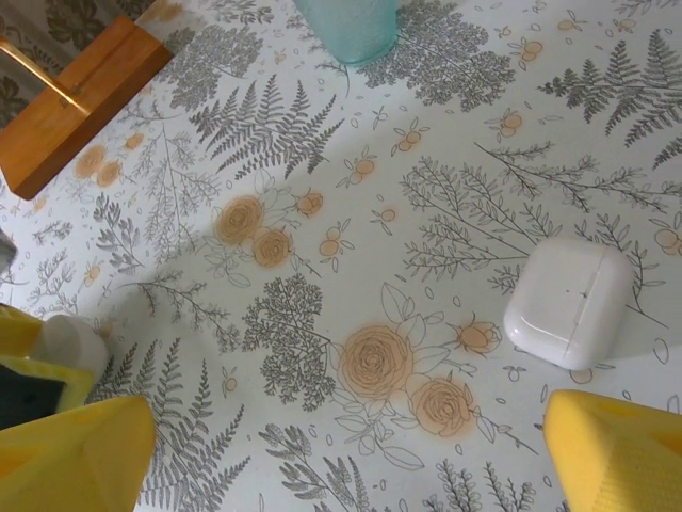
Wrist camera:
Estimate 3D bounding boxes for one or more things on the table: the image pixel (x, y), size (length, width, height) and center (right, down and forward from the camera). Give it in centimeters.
1. white earbuds case: [566, 307]; [5.7, 4.3, 2.2]; [10.4, 2.2, 19.0] cm

